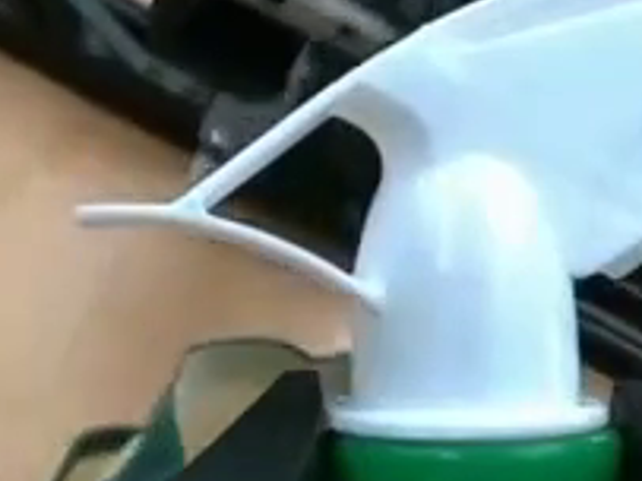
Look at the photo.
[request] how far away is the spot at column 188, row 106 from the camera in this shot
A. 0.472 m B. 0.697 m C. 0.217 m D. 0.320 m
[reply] A.
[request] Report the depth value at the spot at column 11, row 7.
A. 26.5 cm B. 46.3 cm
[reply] B.
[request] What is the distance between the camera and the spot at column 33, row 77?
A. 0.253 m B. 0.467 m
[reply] B.
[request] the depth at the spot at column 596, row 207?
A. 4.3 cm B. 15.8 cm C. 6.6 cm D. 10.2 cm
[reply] D.
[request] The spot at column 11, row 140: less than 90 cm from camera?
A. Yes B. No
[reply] A.
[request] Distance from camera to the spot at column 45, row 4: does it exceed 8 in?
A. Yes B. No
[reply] A.
